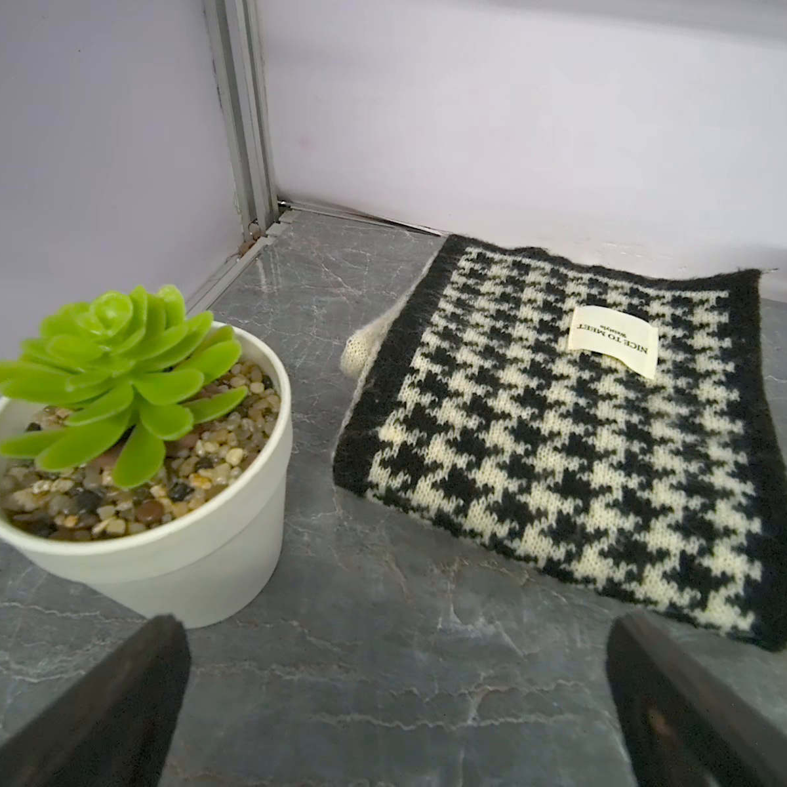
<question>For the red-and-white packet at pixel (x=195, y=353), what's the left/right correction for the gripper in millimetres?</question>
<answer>not visible</answer>
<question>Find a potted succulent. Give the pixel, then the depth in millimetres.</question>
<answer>(x=136, y=477), 125 mm</answer>
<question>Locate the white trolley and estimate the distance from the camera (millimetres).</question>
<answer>no white trolley in view</answer>
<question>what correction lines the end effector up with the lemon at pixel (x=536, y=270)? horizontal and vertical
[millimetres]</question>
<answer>lemon not found</answer>
